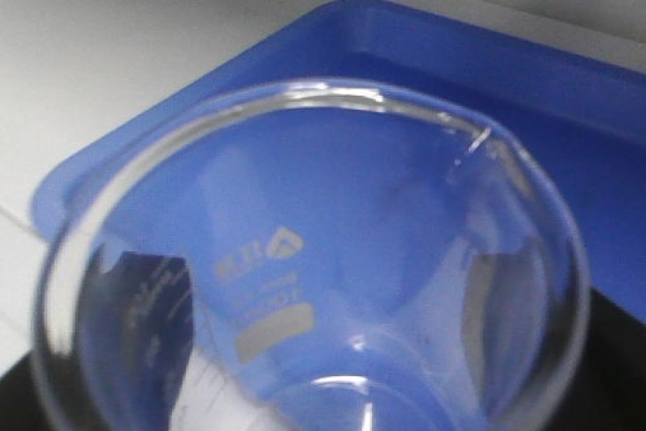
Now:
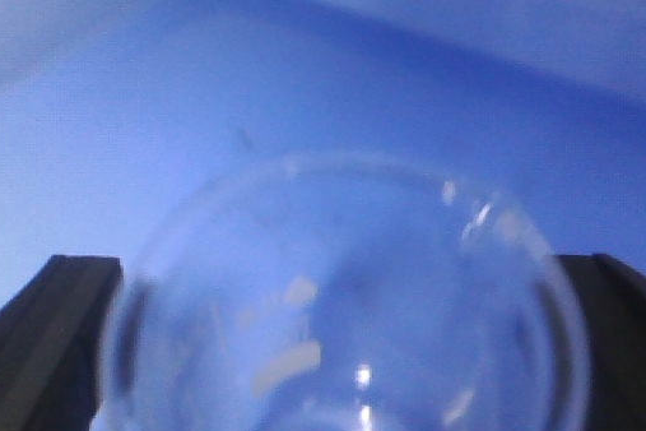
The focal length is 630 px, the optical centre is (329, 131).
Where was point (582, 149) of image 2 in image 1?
[624, 180]
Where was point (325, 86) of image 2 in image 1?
hidden
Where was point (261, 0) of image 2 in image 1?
[394, 74]
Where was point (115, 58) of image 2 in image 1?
hidden
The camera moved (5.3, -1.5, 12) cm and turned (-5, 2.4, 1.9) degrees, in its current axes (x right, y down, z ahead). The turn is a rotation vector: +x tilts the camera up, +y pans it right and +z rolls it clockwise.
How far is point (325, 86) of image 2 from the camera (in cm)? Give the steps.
Same point in image 1: hidden, so can't triangulate
Depth by eye ~ 23.8 cm
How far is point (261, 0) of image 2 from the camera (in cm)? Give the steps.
Same point in image 1: (394, 74)
Lens distortion: small
Without the rotation = (394, 74) rotated by (5, -2.4, -1.9) degrees = (365, 17)
Disparity in x = 365 - 261 = 104 px
Pixels from centre = 365 - 329 = 36 px
Depth = (focal length * move right - pixels from centre * move ahead) / disparity = (630 * 5.3 - 36 * 12) / 104 = (3339 - 432) / 104 = 2907 / 104 = 28.0 cm
